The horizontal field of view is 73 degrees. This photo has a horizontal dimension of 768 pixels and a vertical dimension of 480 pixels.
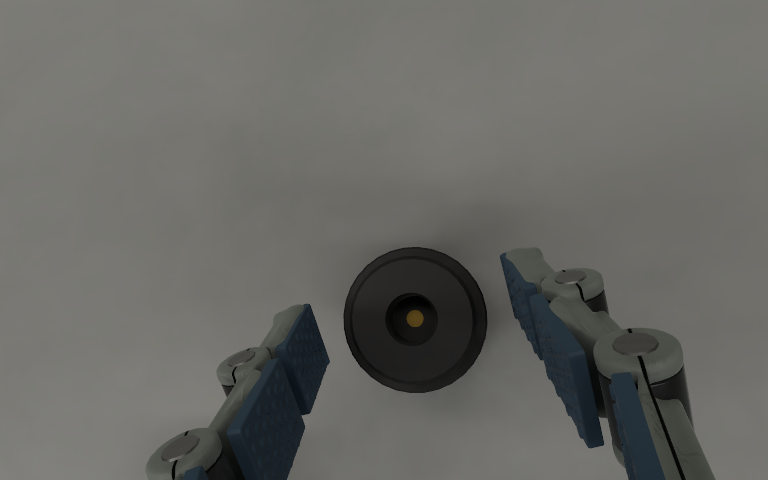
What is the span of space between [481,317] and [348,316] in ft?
0.151

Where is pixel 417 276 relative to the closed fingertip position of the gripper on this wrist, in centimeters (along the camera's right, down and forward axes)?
(0.2, -1.8, 0.7)

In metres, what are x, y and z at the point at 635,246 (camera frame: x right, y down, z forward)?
(0.109, 0.003, 0.226)

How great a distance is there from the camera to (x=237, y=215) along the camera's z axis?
0.846ft

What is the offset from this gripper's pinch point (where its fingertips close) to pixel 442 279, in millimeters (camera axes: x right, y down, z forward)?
(10, -17, 6)

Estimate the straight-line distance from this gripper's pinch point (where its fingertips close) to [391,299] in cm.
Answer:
1.4

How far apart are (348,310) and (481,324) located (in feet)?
0.151

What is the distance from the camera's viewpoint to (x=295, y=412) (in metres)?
0.149

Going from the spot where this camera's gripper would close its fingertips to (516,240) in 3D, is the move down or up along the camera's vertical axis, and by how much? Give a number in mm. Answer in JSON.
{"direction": "up", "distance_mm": 30}

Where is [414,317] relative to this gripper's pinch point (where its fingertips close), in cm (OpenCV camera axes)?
(0.2, -0.3, 1.7)

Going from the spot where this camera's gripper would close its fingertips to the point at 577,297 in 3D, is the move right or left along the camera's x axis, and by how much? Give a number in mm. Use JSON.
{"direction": "right", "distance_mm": 41}

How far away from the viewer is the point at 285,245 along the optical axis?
0.252 meters

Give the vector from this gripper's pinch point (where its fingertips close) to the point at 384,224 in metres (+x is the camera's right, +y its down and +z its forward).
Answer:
(-0.009, -0.037, 0.078)

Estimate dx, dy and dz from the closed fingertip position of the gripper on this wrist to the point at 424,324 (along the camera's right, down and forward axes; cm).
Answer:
(0.5, 0.0, 1.7)

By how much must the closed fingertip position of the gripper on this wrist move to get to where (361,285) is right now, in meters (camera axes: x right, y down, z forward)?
(-0.017, -0.015, 0.010)

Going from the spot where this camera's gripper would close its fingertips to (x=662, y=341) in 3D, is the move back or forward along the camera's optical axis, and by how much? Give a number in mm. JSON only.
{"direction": "back", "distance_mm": 66}

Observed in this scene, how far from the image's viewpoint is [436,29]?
0.253 m

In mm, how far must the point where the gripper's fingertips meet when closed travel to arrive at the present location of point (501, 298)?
78

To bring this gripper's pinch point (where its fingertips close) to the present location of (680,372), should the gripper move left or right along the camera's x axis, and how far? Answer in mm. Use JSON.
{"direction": "right", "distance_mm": 47}

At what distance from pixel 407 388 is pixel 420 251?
0.154 ft
